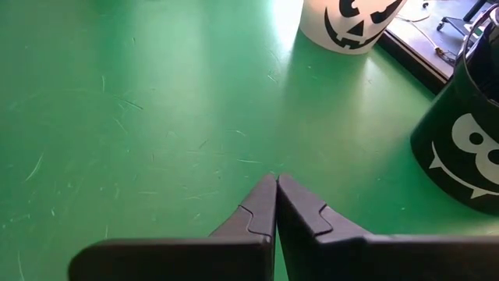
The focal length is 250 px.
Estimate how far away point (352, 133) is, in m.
0.243
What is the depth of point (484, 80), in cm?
16.9
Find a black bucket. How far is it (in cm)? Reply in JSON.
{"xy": [454, 137], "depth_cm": 19.6}
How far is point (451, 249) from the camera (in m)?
0.035
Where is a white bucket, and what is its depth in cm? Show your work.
Location: (344, 24)
Edge pixels: (300, 27), (386, 27)
Size in pixels = 386 - 300 = 86 px
True size ~ 10.8 cm
Depth = focal length * true size / size in pixels = 250 * 10.8 / 86 = 31.4 cm
